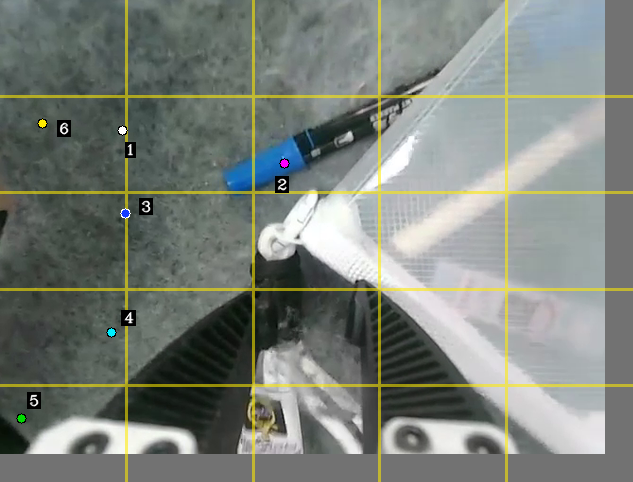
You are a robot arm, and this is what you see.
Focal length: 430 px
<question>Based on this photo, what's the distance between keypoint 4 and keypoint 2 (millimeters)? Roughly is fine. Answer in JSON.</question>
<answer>{"estimate_mm": 86}</answer>
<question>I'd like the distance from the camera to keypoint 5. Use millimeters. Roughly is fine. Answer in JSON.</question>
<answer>{"estimate_mm": 158}</answer>
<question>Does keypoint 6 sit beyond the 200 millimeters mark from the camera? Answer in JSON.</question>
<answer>{"estimate": false}</answer>
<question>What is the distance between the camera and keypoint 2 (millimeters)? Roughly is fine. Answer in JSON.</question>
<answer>{"estimate_mm": 133}</answer>
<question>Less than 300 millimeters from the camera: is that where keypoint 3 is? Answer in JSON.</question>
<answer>{"estimate": true}</answer>
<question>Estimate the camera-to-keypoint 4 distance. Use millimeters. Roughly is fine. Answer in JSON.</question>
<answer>{"estimate_mm": 151}</answer>
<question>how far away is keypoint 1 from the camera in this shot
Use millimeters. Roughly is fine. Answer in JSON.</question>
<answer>{"estimate_mm": 136}</answer>
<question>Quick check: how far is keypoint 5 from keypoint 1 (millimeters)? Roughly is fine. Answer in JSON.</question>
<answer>{"estimate_mm": 115}</answer>
